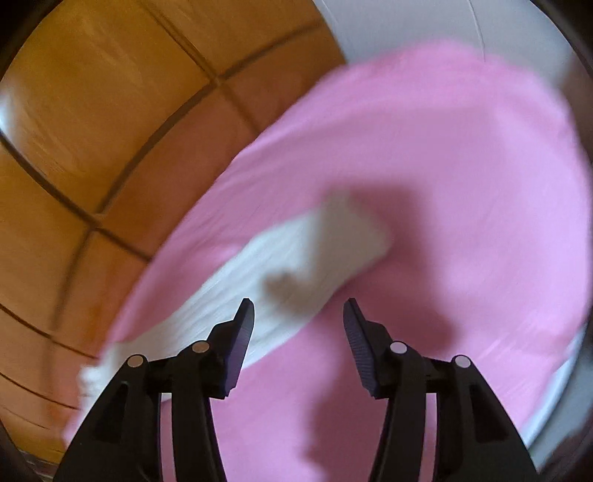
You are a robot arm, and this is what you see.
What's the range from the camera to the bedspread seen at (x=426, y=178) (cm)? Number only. 17.3
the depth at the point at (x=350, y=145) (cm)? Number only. 25.0
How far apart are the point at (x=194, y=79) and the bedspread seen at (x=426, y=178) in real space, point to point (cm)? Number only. 42.7
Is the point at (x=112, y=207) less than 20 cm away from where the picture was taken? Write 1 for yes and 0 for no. 0
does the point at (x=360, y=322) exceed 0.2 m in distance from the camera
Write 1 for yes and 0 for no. 0
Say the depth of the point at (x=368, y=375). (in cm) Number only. 7.3
